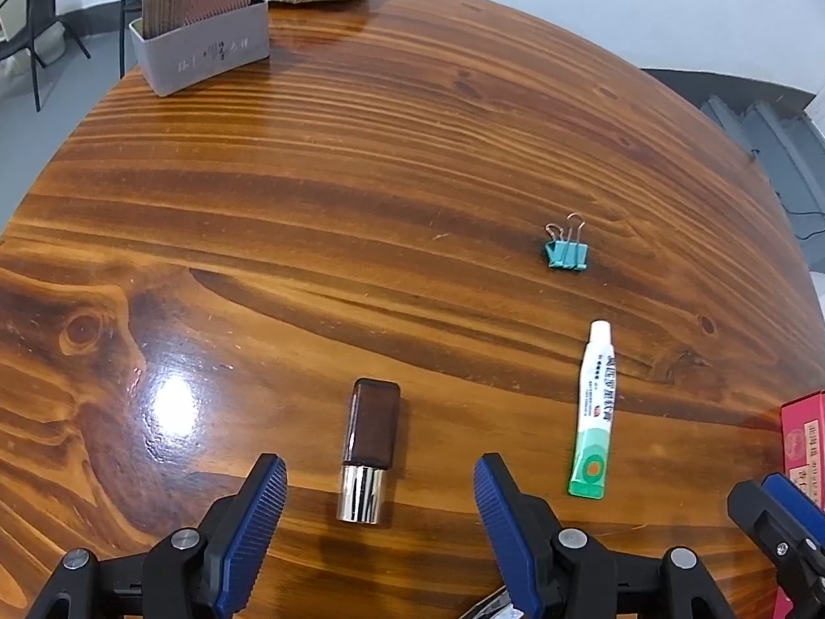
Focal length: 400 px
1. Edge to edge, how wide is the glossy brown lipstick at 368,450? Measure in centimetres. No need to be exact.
Approximately 2 cm
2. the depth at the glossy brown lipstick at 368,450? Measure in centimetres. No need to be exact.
Approximately 15 cm
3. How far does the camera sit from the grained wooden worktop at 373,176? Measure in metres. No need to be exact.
Approximately 0.22 m
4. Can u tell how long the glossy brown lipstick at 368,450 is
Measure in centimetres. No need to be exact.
Approximately 6 cm
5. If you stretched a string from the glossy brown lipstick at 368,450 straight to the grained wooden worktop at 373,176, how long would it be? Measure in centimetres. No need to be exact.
Approximately 16 cm
